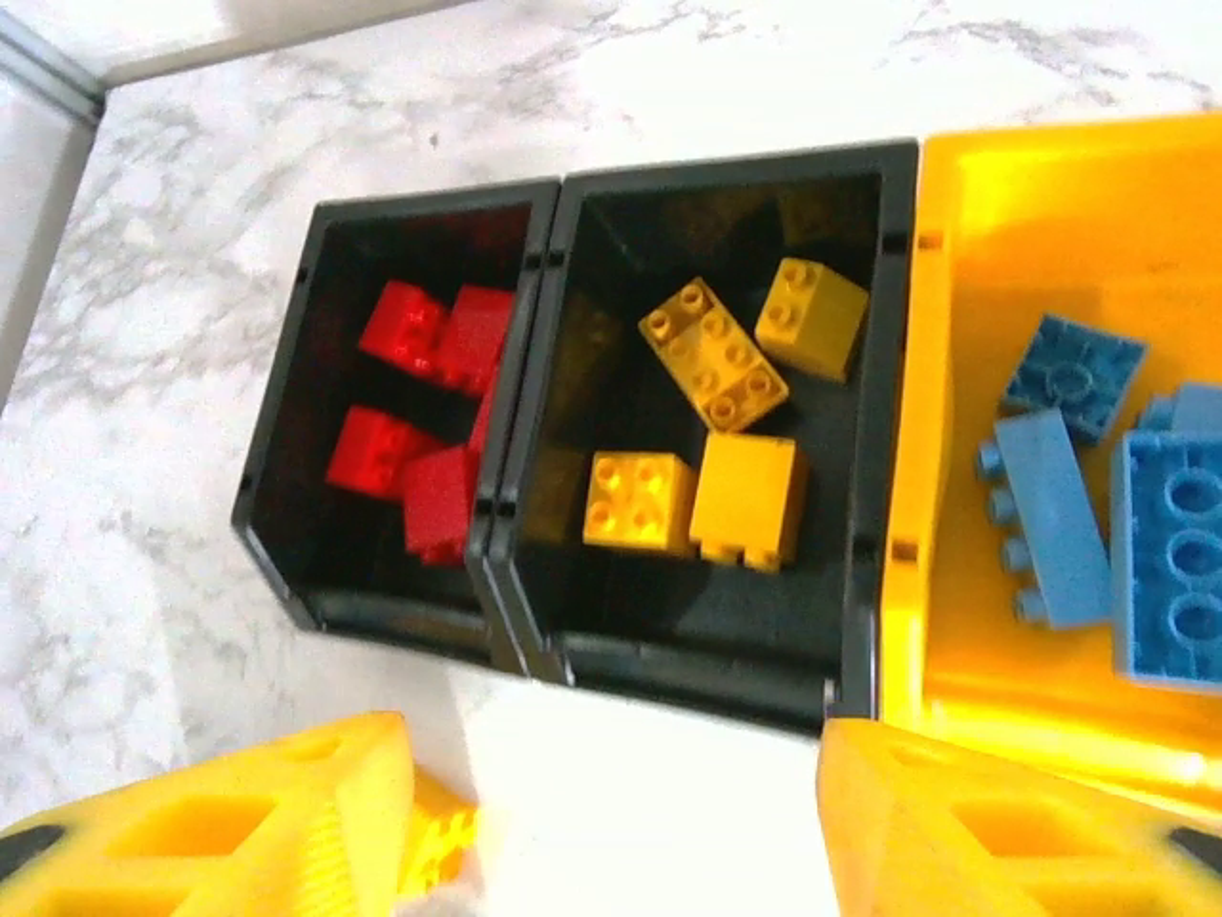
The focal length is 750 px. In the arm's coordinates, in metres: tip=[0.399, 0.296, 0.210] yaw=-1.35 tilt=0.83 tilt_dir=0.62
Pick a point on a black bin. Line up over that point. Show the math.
Black bin: pixel (275, 501)
Going straight down, the gripper lands at: (835, 729)
Gap right in the image: about -0.201 m
Gap up in the image: about 0.086 m
Image right, in the arm's axes = (cos(yaw), sin(yaw)) = (cos(-1.35), sin(-1.35)) = (0.219, -0.976)
Image up, in the arm's axes = (-sin(yaw), cos(yaw)) = (0.976, 0.219)
Move = gap right * image right + gap up * image up = -0.201 * (0.219, -0.976) + 0.086 * (0.976, 0.219) = (0.040, 0.215) m
Goal = tip + move = (0.399, 0.296) + (0.040, 0.215) = (0.439, 0.511) m
Distance to move = sqrt(0.040^2 + 0.215^2) = 0.219 m
Already lined up (within 0.02 m)? 0.219 >= 0.02, so no
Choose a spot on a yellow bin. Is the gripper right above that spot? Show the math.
Yellow bin: pixel (1012, 220)
Going straight down, the gripper lands at: (835, 729)
Gap right in the image: about 0.075 m
Gap up in the image: about 0.151 m
Image right, in the arm's axes = (cos(yaw), sin(yaw)) = (cos(-1.35), sin(-1.35)) = (0.219, -0.976)
Image up, in the arm's axes = (-sin(yaw), cos(yaw)) = (0.976, 0.219)
Move = gap right * image right + gap up * image up = 0.075 * (0.219, -0.976) + 0.151 * (0.976, 0.219) = (0.164, -0.040) m
Goal = tip + move = (0.399, 0.296) + (0.164, -0.040) = (0.563, 0.256) m
Distance to move = sqrt(0.164^2 + (-0.040)^2) = 0.169 m
Lined up (within 0.02 m)? 0.169 >= 0.02, so no
